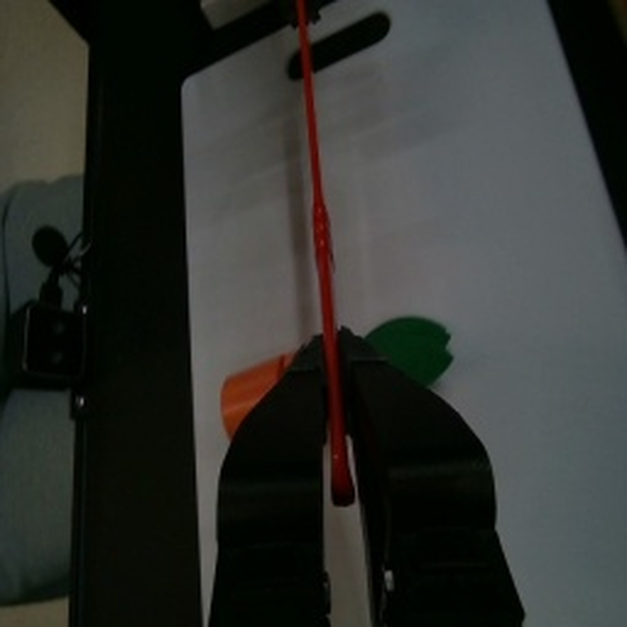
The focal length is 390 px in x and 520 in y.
Query: Find the distance between point x=591, y=113 and point x=106, y=184. (in millimetres)
Result: 379 millimeters
Query: Range to point x=263, y=586, in millimetres?
Result: 67 millimeters
Query: Who's farther from the camera here, point x=402, y=30 or point x=106, y=184?
Result: point x=106, y=184
Query: please estimate depth for point x=380, y=131
(in millimetres)
Result: 278 millimeters
Query: Range to point x=292, y=238, in millimetres?
Result: 280 millimeters
Query: How far is point x=591, y=113 from where the picture was taken, in millimetres?
Result: 236 millimeters
Query: How far from the camera would you say point x=304, y=251 is, in millimetres?
Result: 275 millimeters
